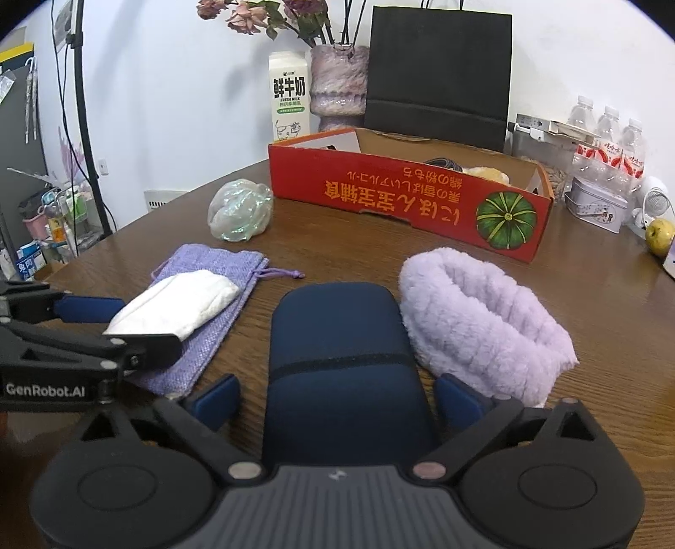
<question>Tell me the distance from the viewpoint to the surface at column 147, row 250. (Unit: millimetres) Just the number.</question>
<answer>287</answer>
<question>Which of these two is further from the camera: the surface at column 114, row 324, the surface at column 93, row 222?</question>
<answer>surface at column 93, row 222</answer>
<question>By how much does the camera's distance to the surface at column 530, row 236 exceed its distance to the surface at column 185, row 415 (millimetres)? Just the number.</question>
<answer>174</answer>
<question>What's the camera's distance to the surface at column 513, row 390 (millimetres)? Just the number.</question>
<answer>111</answer>
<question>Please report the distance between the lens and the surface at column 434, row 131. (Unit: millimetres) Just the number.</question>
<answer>462</answer>
